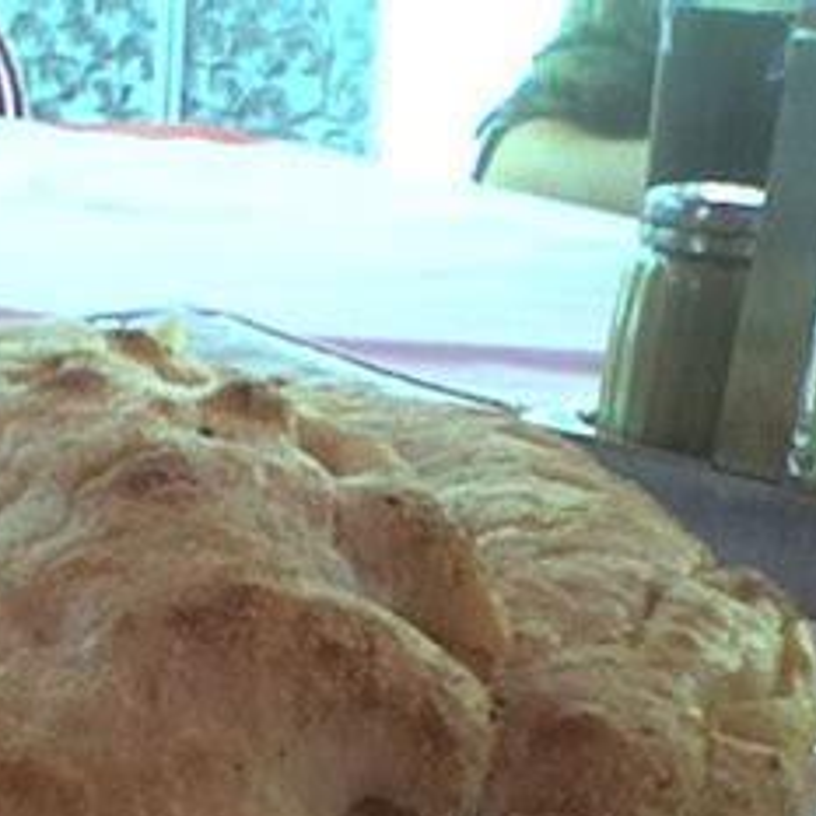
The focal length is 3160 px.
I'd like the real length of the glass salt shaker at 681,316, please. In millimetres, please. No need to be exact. 70 millimetres
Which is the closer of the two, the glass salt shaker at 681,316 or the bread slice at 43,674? The bread slice
